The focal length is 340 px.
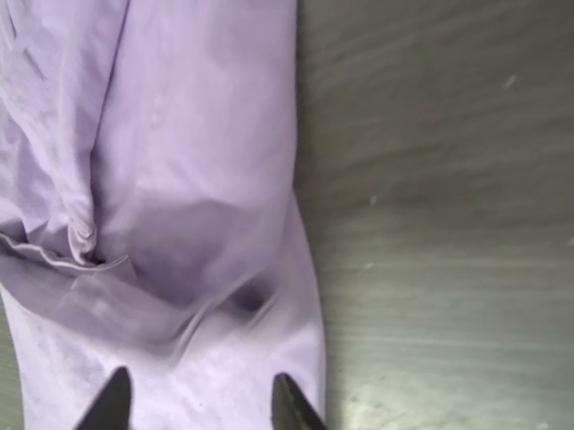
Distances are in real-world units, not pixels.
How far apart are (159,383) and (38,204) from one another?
0.408ft

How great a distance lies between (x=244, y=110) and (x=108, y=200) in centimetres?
8.9

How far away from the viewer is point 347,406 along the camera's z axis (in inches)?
6.11

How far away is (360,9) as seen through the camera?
0.409ft

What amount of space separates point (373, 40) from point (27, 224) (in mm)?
207

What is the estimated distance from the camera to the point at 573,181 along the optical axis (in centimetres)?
11.9

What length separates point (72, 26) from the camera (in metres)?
0.139

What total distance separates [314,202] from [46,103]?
0.148 m

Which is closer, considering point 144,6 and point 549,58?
point 549,58

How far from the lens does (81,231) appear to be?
6.46 inches

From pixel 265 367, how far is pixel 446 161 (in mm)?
100

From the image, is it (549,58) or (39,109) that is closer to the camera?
(549,58)

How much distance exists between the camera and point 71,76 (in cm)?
14.3

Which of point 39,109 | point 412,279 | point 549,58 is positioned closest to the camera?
point 549,58

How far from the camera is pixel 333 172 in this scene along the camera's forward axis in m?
0.138

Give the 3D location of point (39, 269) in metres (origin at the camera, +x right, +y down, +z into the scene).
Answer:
(-0.151, 0.032, 0.182)

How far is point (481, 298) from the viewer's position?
132 mm

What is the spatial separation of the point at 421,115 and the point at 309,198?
4.6 cm

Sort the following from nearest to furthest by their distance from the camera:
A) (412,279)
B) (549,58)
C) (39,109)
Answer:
(549,58), (412,279), (39,109)

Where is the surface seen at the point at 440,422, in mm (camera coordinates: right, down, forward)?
(52, 69, 144)

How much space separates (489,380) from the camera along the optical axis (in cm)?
13.6

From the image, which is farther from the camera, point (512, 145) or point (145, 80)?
point (145, 80)

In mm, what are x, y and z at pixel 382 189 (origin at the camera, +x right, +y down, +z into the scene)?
(32, -9, 134)
